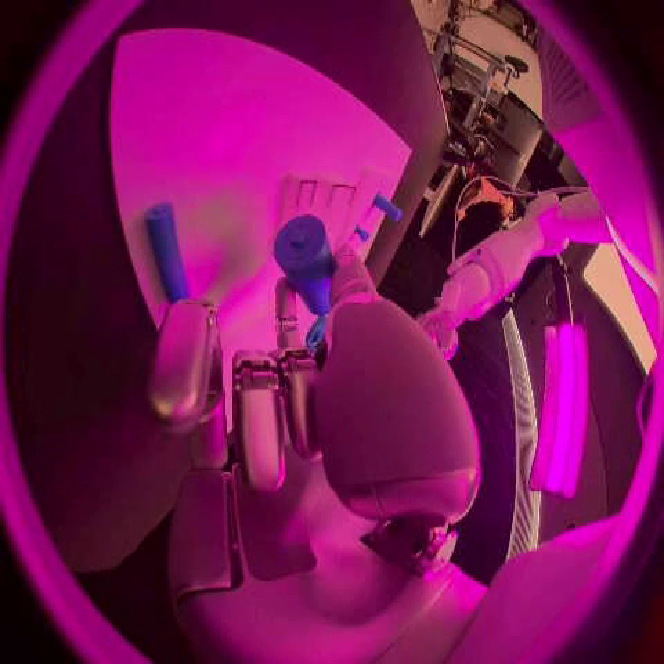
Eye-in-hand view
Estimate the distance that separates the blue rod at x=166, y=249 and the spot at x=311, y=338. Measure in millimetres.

297 mm.

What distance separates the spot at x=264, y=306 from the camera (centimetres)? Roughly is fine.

19 cm.

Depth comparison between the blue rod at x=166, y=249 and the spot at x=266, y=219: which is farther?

The spot at x=266, y=219.

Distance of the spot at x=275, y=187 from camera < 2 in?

Nope.

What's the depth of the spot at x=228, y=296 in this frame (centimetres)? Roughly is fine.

14 cm.

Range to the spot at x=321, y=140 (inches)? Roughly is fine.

5 in.

